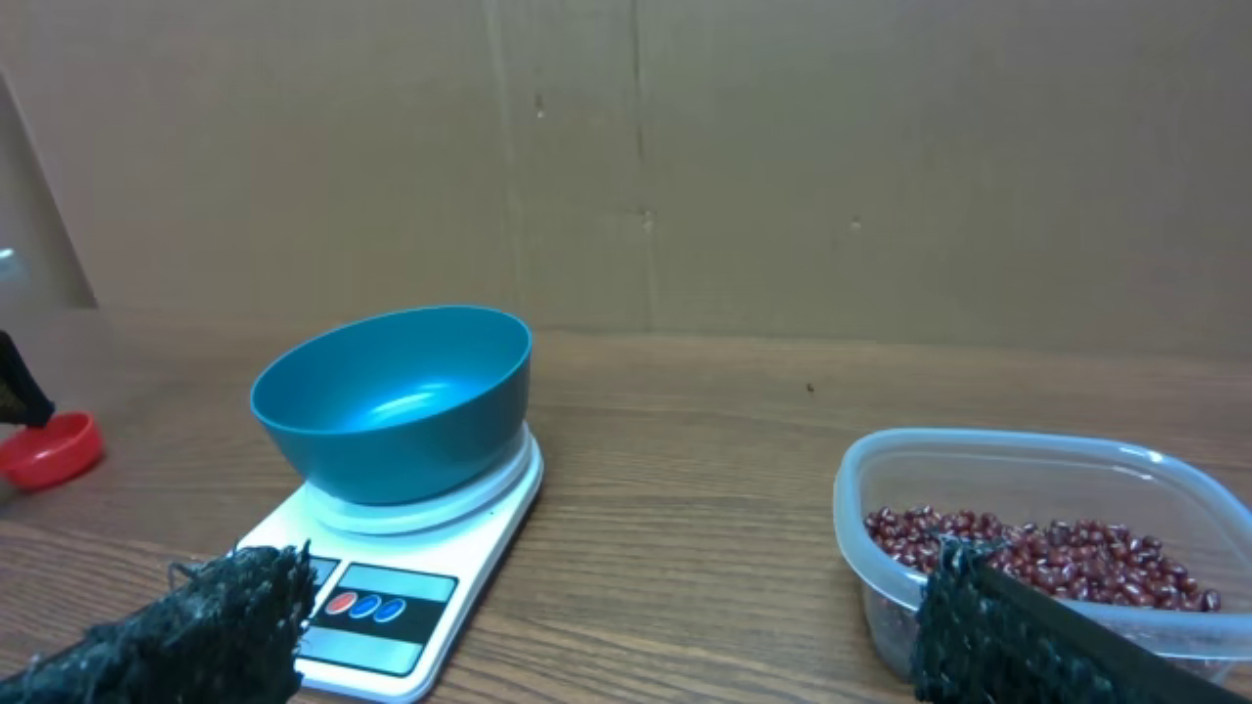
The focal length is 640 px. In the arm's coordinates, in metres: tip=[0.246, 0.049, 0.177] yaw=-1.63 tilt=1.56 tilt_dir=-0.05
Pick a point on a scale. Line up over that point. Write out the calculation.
Scale: pixel (421, 570)
Where the gripper would land: below the picture
Error right in the picture ≈ -0.120 m
Error up in the picture ≈ 0.182 m
Picture right, in the arm's axes = (cos(yaw), sin(yaw)) = (cos(-1.63), sin(-1.63)) = (-0.059, -0.998)
Picture up, in the arm's axes = (-sin(yaw), cos(yaw)) = (0.998, -0.059)
Move = error right · picture right + error up · picture up = -0.120 · (-0.059, -0.998) + 0.182 · (0.998, -0.059) = (0.189, 0.109) m
Target = tip + move = (0.246, 0.049) + (0.189, 0.109) = (0.435, 0.158) m
Length of the move = √(0.189² + 0.109²) = 0.218 m
Lined up before the move (within 0.02 m)? 0.218 ≥ 0.02, so no
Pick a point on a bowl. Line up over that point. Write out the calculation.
Bowl: pixel (394, 399)
Where the gripper would land: below the picture
Error right in the picture ≈ -0.178 m
Error up in the picture ≈ 0.325 m
Picture right, in the arm's axes = (cos(yaw), sin(yaw)) = (cos(-1.63), sin(-1.63)) = (-0.059, -0.998)
Picture up, in the arm's axes = (-sin(yaw), cos(yaw)) = (0.998, -0.059)
Move = error right · picture right + error up · picture up = -0.178 · (-0.059, -0.998) + 0.325 · (0.998, -0.059) = (0.335, 0.158) m
Target = tip + move = (0.246, 0.049) + (0.335, 0.158) = (0.581, 0.207) m
Length of the move = √(0.335² + 0.158²) = 0.370 m
Lined up before the move (within 0.02 m)? 0.370 ≥ 0.02, so no
